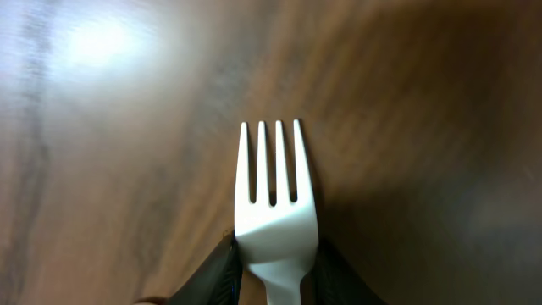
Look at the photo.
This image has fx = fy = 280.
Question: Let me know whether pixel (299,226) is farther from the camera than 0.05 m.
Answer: Yep.

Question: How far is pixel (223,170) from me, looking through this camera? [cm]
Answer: 8.9 cm.

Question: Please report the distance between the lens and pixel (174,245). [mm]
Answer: 98 mm.

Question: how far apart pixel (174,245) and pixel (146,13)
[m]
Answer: 0.074 m.

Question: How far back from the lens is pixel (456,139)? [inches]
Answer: 3.5 in.

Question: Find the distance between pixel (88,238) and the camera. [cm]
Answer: 9.5 cm.

